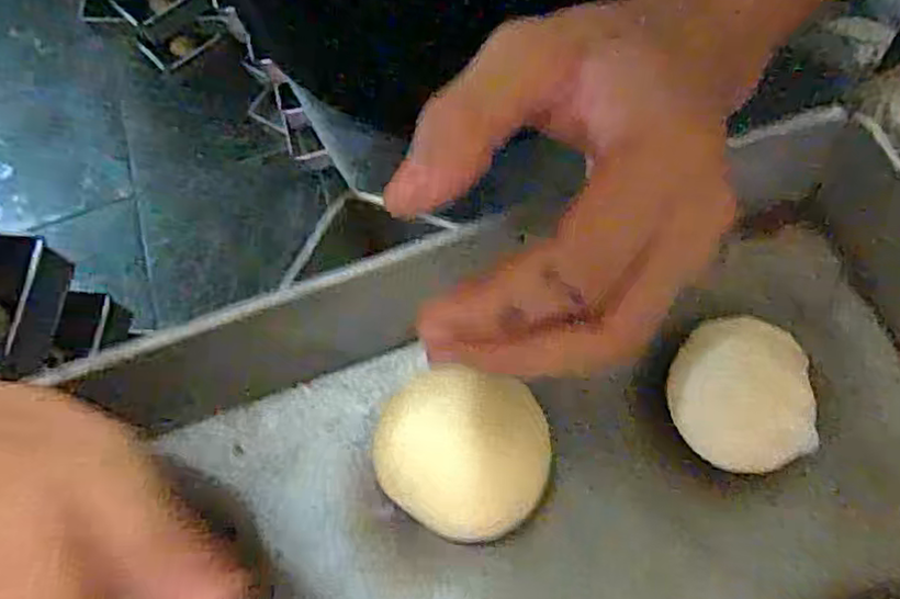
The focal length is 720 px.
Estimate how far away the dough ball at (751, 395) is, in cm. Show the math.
Edge pixels: (741, 316), (741, 475)
Actual span ≈ 6.4 cm
Span in pixels = 475 - 316 = 159 px
Depth = focal length × actual span / span in pixels = 720 × 6.4 / 159 = 29.0 cm
